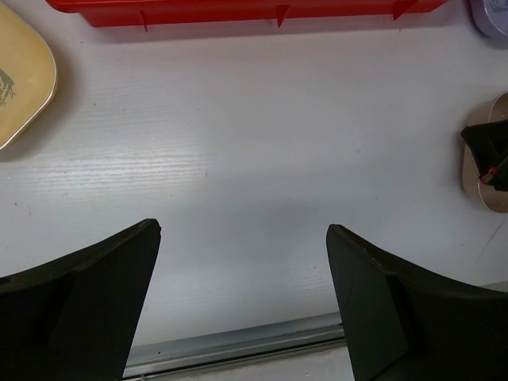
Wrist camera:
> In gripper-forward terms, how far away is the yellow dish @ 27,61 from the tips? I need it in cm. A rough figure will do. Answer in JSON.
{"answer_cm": 22}
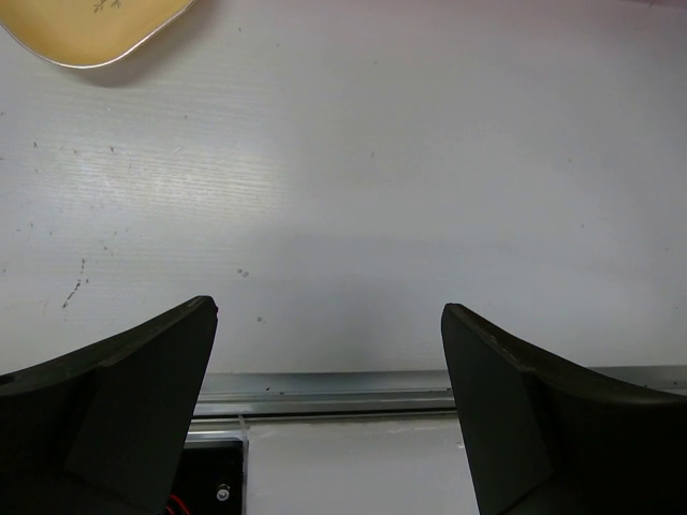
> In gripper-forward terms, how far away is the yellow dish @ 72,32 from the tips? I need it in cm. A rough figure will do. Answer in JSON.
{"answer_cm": 23}
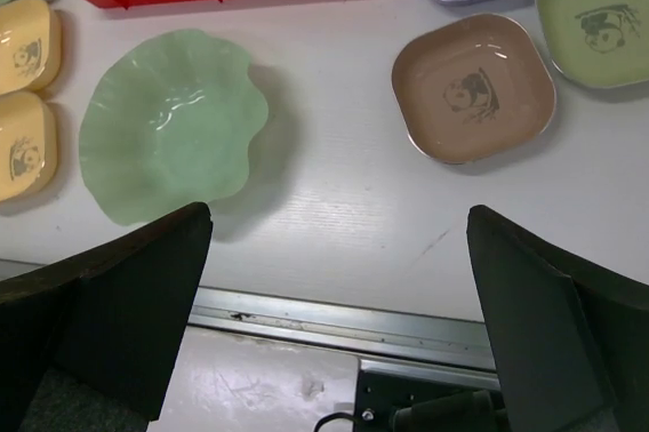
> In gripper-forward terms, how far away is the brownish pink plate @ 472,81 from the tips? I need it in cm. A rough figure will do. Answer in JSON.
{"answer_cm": 28}
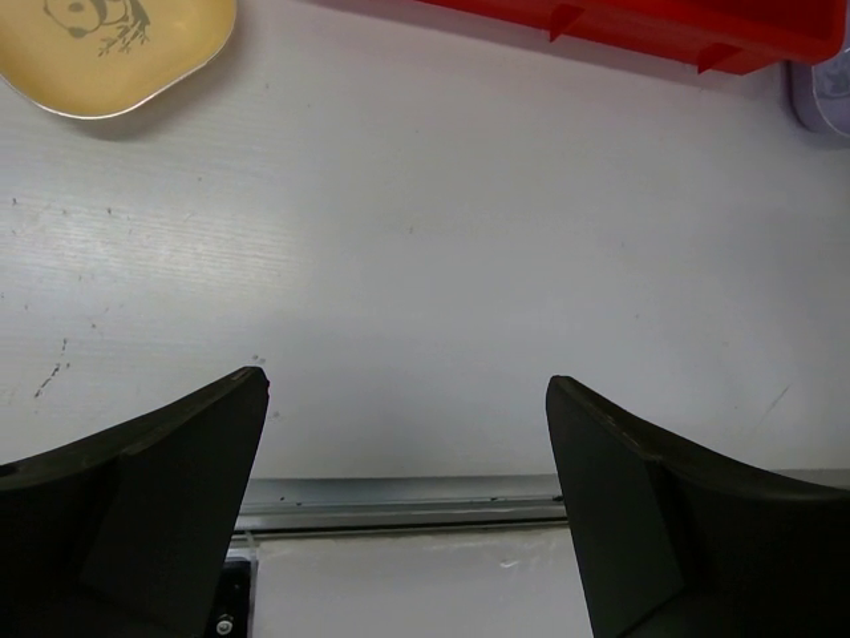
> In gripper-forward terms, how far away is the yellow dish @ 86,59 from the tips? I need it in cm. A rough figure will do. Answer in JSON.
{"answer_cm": 25}
